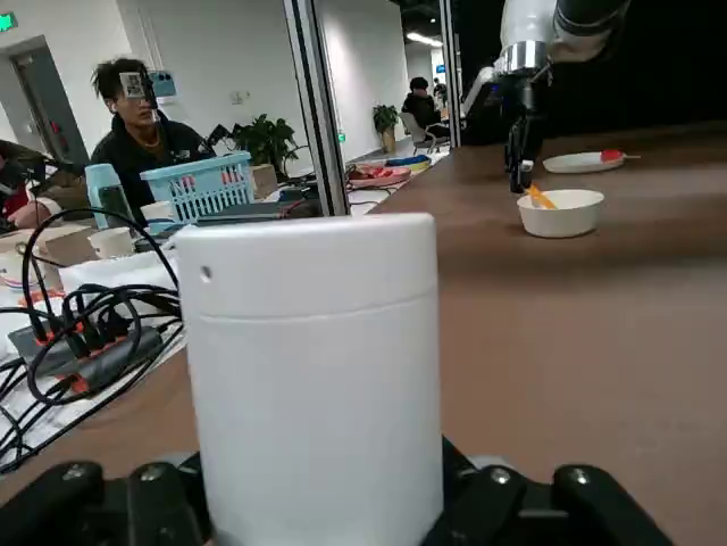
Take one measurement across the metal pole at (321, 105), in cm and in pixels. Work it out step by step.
Real size ≈ 5.0 cm
Edges: (302, 109), (332, 104)
Size in the image = √((332 − 302)² + (109 − 104)²) = 30 px
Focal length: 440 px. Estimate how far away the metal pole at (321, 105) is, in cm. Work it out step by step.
Depth = focal length × real size ÷ size in the image = 440 × 5.0 ÷ 30 = 73.3 cm
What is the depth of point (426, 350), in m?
0.093
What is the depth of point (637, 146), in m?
1.230
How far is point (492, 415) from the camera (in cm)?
31.0
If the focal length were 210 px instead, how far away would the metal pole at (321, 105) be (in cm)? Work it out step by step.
Depth = focal length × real size ÷ size in the image = 210 × 5.0 ÷ 30 = 35.0 cm
